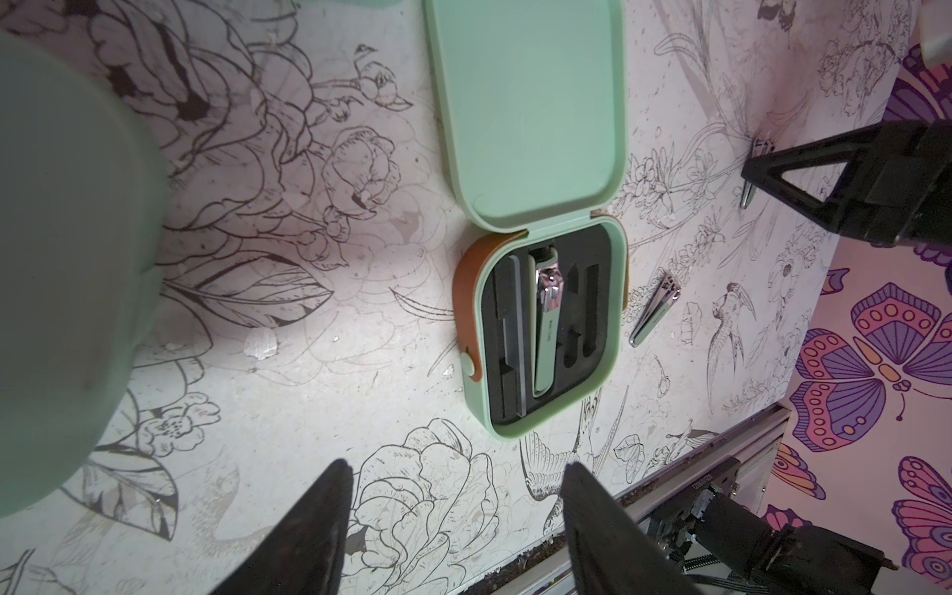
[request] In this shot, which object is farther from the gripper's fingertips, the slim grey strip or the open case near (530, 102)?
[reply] the open case
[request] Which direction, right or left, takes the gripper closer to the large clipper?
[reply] right
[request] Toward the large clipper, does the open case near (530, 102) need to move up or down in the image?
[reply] down
